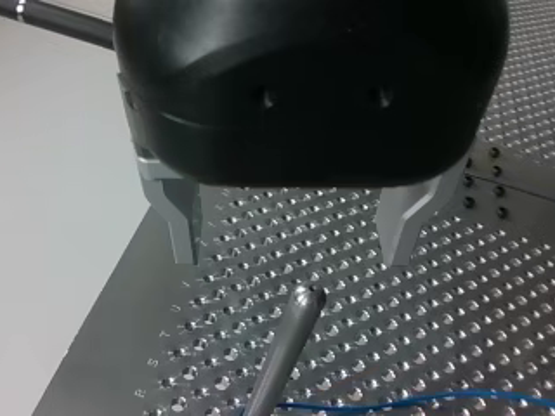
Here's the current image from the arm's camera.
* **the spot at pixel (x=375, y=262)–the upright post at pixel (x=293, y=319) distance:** 24 centimetres.
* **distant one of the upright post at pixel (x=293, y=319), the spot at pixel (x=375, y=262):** The spot at pixel (x=375, y=262).
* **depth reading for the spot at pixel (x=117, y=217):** 40 centimetres.
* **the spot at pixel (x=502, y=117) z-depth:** 60 centimetres.
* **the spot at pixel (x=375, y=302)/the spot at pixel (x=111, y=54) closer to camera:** The spot at pixel (x=375, y=302).
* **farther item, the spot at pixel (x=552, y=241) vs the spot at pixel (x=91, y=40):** The spot at pixel (x=91, y=40).
